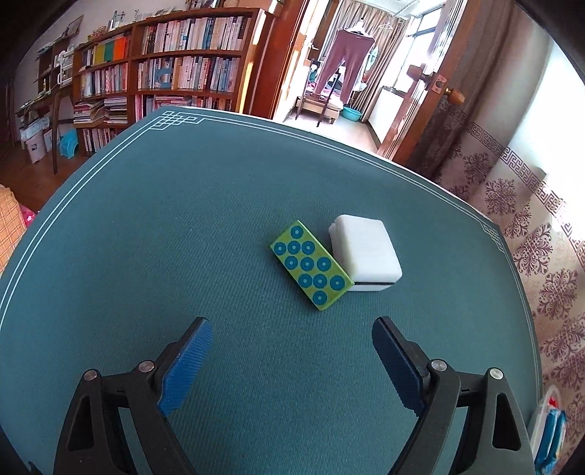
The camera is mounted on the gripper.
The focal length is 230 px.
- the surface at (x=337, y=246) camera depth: 17.4cm
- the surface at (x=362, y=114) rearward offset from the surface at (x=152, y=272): 318.0cm
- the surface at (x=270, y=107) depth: 113.2cm
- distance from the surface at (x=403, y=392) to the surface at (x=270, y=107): 143.6cm
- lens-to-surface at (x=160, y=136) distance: 23.6cm
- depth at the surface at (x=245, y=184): 21.4cm
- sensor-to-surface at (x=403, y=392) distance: 7.0cm
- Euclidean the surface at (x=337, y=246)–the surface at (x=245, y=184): 11.2cm
